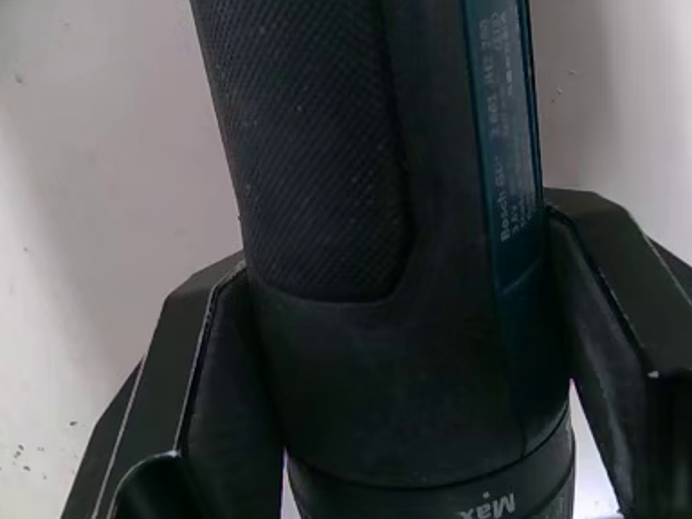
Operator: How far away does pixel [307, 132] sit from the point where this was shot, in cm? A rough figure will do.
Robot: roughly 7 cm
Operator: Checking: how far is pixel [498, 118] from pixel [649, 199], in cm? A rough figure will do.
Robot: roughly 4 cm
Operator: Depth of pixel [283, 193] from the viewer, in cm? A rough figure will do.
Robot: roughly 7 cm
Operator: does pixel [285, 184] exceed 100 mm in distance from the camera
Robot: no
